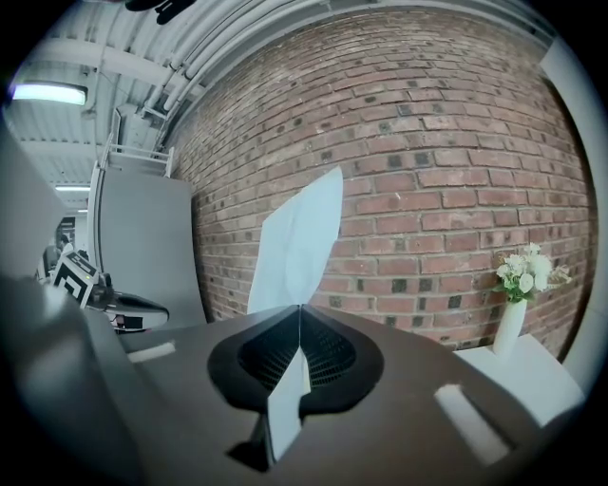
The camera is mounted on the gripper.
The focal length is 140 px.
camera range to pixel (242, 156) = 59 cm
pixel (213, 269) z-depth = 74 cm
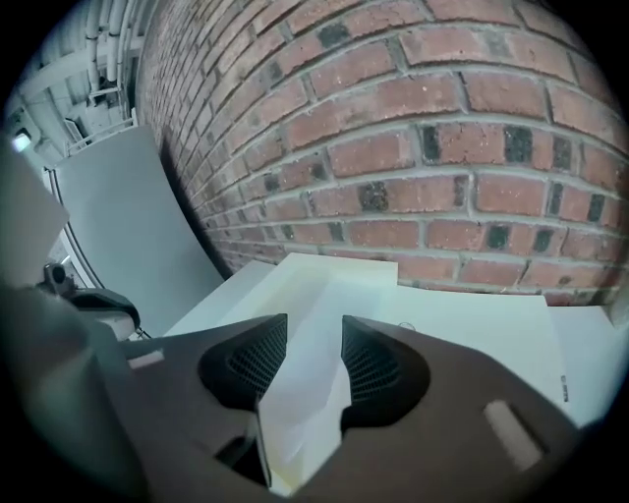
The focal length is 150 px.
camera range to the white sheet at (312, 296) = 25 cm
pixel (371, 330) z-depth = 8 cm
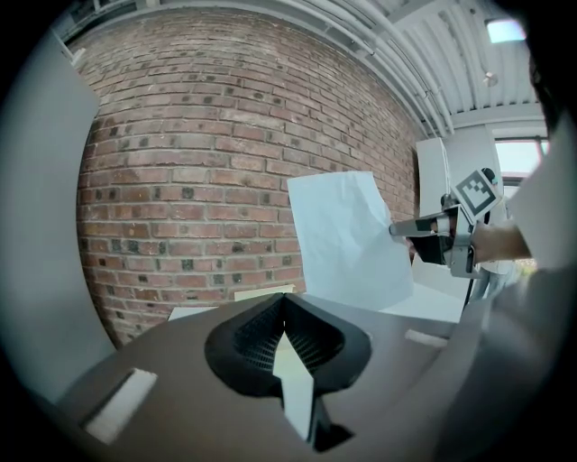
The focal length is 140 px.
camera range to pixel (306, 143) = 51 cm
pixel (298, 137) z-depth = 49 cm
